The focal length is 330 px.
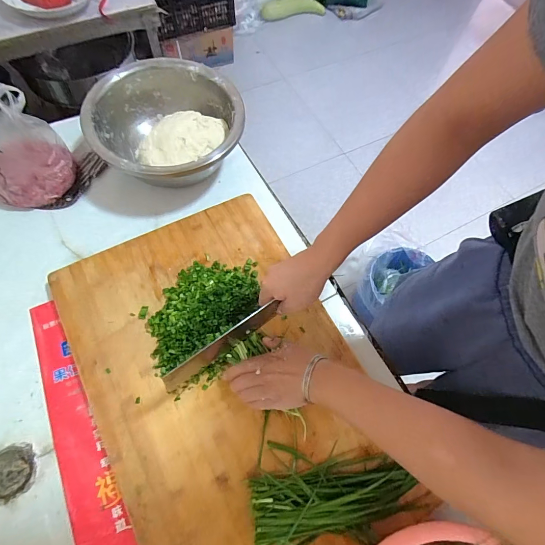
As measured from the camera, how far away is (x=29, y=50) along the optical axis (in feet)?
2.63

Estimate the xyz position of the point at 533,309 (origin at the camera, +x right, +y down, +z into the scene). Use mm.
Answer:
(254, 36, 320)

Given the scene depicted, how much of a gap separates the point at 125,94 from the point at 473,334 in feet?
2.39

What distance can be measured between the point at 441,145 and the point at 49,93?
3.722 ft

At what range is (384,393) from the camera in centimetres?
35.4

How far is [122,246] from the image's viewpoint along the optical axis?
0.56 meters

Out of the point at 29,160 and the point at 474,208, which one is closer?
the point at 29,160

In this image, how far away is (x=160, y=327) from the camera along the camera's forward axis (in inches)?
19.44

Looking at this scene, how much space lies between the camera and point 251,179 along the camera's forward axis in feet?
2.27

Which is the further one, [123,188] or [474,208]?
[474,208]

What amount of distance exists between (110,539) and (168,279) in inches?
13.80

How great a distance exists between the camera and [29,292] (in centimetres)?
54.3

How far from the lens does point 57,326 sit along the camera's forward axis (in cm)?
51.7

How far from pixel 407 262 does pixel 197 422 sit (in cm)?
96.4

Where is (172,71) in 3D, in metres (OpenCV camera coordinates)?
(-0.196, -0.396, 0.647)

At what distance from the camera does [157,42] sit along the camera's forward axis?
3.081 feet

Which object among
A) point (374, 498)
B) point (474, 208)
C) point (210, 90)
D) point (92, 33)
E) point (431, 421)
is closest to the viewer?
point (431, 421)

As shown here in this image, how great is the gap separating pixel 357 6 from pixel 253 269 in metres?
2.40

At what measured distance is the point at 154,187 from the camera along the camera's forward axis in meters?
0.62

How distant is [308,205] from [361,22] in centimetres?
155.5

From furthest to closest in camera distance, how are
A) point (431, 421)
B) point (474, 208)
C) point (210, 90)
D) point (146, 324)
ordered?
1. point (474, 208)
2. point (210, 90)
3. point (146, 324)
4. point (431, 421)

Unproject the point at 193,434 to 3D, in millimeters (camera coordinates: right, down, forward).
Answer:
(-108, 223, 452)
